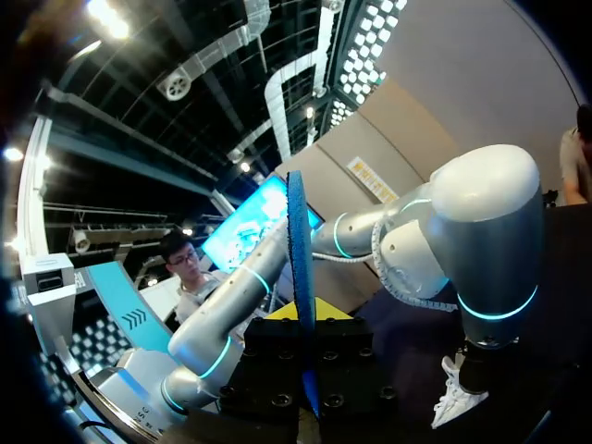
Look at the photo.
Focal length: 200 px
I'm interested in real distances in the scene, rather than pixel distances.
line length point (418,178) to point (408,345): 2.4 metres
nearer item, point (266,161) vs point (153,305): point (153,305)
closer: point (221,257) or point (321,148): point (221,257)
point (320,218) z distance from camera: 2.0 metres
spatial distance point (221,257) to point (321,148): 1.7 metres
